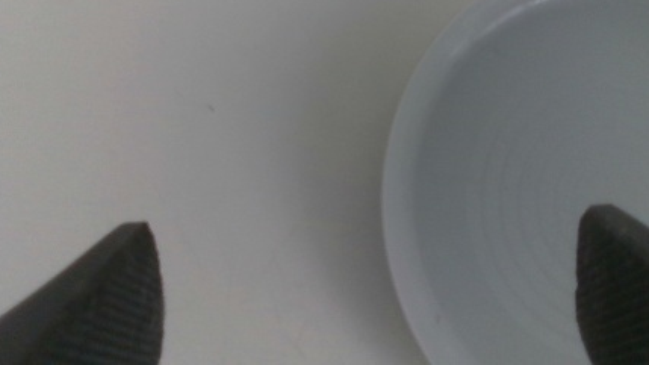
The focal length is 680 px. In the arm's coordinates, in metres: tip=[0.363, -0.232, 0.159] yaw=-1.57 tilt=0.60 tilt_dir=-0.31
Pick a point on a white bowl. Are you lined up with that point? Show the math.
White bowl: pixel (616, 87)
Where the gripper would land if lowered vertically: (296, 254)
Error right in the image ≈ 0.118 m
Error up in the image ≈ 0.058 m
Image right, in the arm's axes = (cos(yaw), sin(yaw)) = (cos(-1.57), sin(-1.57)) = (0.001, -1.000)
Image up, in the arm's axes = (-sin(yaw), cos(yaw)) = (1.000, 0.001)
Move = error right · image right + error up · image up = 0.118 · (0.001, -1.000) + 0.058 · (1.000, 0.001) = (0.058, -0.118) m
Target = tip + move = (0.363, -0.232) + (0.058, -0.118) = (0.421, -0.350) m
Length of the move = √(0.058² + (-0.118)²) = 0.131 m
Lined up (within 0.02 m)? 0.131 ≥ 0.02, so no
